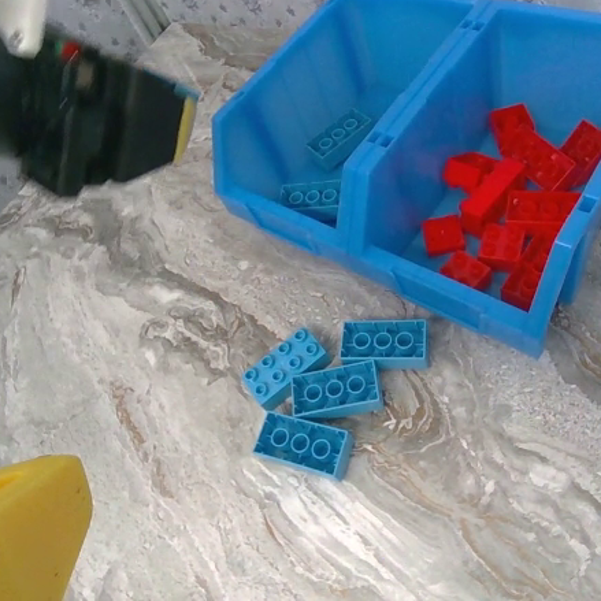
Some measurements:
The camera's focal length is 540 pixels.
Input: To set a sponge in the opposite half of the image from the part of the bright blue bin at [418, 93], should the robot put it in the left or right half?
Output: Left
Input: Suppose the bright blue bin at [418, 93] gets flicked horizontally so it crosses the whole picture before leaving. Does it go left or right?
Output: Left
